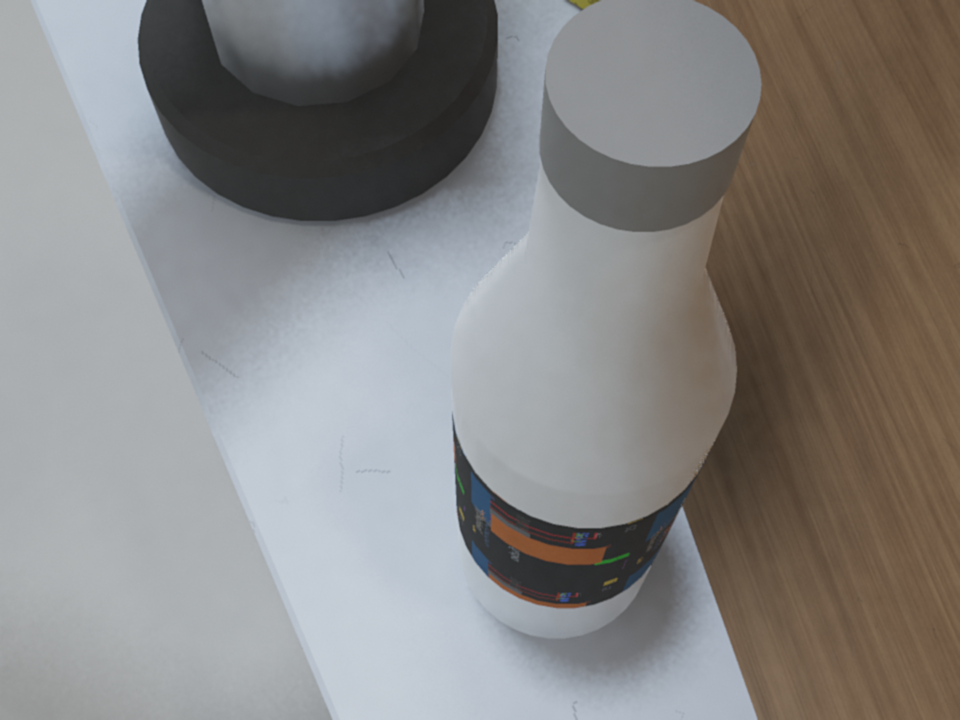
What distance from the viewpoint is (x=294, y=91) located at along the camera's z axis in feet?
1.30

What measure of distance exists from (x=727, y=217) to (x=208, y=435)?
973 millimetres

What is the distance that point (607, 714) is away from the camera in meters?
0.35

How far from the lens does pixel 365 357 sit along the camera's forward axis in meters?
0.40

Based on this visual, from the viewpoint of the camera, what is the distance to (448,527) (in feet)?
1.24

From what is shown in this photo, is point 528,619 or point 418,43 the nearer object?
point 528,619

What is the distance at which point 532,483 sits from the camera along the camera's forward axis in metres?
0.24

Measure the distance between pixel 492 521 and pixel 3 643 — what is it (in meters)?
0.96

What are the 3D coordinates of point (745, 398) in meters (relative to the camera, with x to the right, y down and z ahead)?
(0.065, 0.009, 0.295)

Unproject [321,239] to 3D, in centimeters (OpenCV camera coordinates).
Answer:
(-5.6, -4.2, 42.2)

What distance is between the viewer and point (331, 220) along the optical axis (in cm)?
42.0

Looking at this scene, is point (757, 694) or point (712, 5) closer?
point (712, 5)

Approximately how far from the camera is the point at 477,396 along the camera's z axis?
23.9 cm

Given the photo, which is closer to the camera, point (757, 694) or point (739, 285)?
point (739, 285)

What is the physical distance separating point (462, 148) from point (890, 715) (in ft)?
0.81

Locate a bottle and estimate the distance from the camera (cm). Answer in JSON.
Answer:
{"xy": [602, 320], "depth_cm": 20.1}

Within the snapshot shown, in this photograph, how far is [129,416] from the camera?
1.20m

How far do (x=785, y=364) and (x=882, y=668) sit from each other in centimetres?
6.7
